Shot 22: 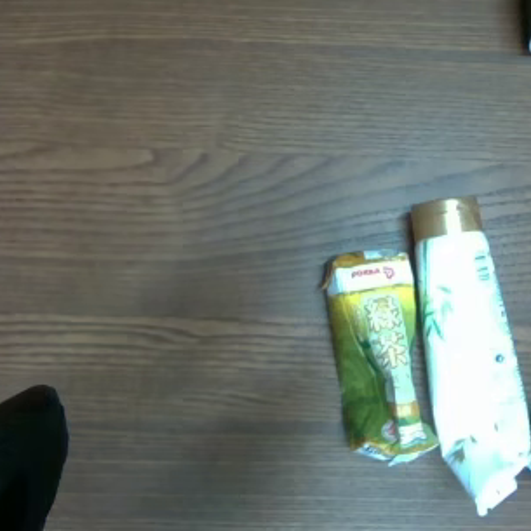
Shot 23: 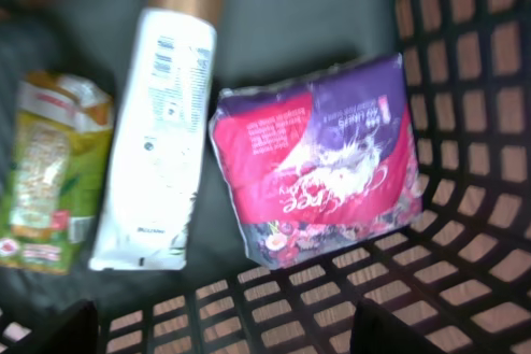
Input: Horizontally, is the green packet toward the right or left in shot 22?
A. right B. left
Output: A
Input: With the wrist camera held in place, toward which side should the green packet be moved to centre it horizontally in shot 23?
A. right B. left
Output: A
